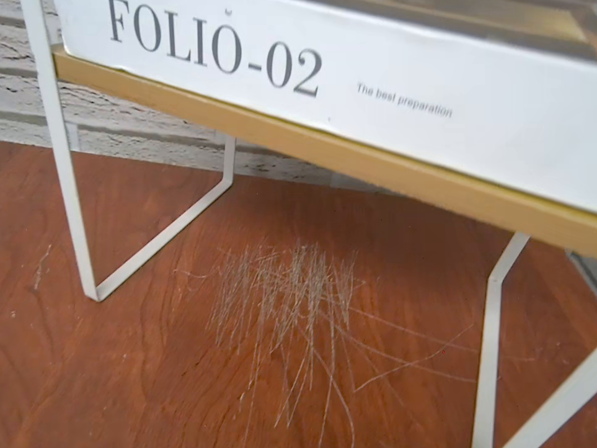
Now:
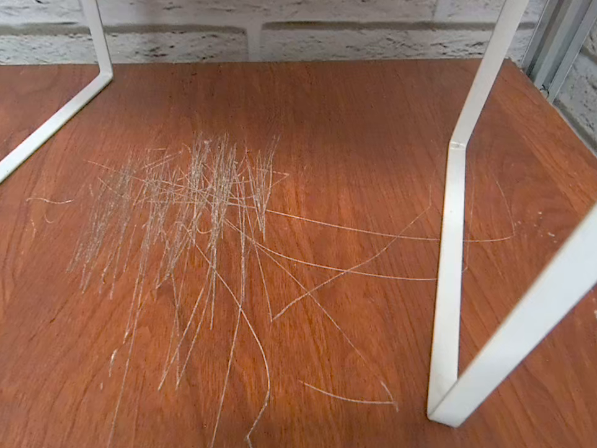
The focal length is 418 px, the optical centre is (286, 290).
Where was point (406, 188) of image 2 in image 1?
[455, 307]
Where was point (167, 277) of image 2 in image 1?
[277, 346]
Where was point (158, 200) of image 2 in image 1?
[269, 286]
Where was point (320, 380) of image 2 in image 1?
[390, 440]
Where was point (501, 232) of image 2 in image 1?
[527, 353]
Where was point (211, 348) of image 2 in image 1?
[311, 403]
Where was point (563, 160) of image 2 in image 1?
[578, 305]
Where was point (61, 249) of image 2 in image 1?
[200, 312]
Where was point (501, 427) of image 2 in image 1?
out of view
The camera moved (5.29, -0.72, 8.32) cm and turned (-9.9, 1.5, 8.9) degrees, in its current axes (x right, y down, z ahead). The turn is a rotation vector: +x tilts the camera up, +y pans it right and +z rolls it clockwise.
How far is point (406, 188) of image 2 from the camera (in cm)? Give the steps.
Same point in image 1: (455, 307)
Lens distortion: small, but non-square pixels can throw off triangulation
Depth ~ 27.8 cm
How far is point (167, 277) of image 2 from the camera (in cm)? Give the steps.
Same point in image 1: (277, 346)
Lens distortion: small
Corrected for the turn = (277, 346) rotated by (9.9, -1.5, -8.9) degrees = (269, 275)
Disparity in x = 269 - 167 = 102 px
Pixels from centre = 269 - 286 = -17 px
Depth = (focal length * move right - pixels from centre * move ahead) / disparity = (418 * 5.29 - (-17) * 8.32) / 102 = (2211.22 - (-141.44)) / 102 = 2352.66 / 102 = 23.1 cm
